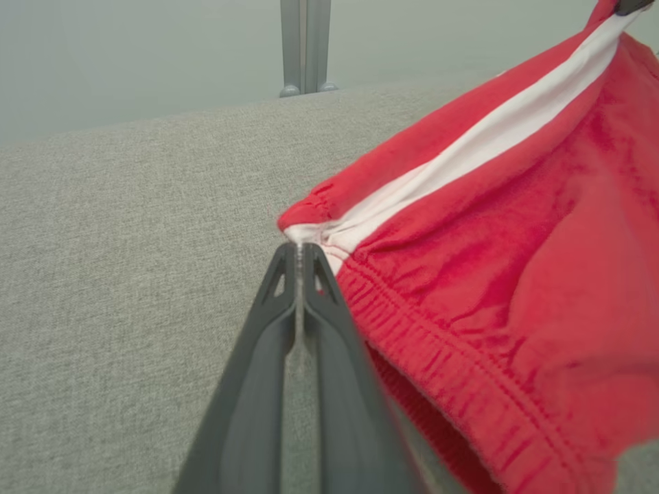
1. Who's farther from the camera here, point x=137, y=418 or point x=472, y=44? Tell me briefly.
point x=472, y=44
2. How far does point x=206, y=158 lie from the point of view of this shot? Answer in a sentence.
Its depth is about 22 centimeters.
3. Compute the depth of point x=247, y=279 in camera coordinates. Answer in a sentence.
It's 15 centimeters away.
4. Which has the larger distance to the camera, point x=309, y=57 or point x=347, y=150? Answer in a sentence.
Point x=309, y=57 sits farther back.
